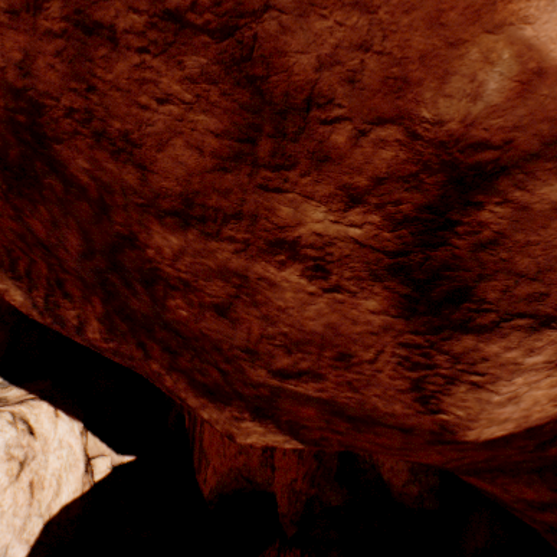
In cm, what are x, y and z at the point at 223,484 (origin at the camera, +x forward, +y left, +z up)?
(1107, 128, -463)

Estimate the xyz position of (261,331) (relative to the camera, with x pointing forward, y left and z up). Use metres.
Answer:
(2.09, 0.08, -0.23)

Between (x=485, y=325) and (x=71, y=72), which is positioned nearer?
(x=71, y=72)

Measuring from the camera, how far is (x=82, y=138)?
1.58 meters

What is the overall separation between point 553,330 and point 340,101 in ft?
3.57

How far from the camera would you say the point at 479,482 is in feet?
12.6

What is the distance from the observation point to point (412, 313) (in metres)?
1.72

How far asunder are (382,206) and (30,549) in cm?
1078

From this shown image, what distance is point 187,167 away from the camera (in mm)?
1506

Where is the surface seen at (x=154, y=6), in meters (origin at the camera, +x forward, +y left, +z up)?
(1.15, 0.33, 0.73)

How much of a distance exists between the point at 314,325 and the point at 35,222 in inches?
58.8

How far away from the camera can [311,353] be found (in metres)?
2.09

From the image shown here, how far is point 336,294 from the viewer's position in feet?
5.73

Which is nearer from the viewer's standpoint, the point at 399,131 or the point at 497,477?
the point at 399,131

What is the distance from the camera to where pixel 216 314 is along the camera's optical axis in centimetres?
215

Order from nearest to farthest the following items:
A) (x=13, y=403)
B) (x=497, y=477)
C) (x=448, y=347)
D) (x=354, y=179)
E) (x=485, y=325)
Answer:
(x=354, y=179) → (x=485, y=325) → (x=448, y=347) → (x=497, y=477) → (x=13, y=403)

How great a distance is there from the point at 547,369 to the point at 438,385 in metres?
0.40

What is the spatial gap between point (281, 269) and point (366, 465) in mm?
8309

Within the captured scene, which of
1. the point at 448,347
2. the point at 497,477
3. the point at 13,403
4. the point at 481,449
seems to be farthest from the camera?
the point at 13,403

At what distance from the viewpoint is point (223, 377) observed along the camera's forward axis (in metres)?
3.01

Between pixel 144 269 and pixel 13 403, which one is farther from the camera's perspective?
pixel 13 403

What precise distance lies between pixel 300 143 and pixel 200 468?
1121cm

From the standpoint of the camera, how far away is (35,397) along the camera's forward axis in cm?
1033
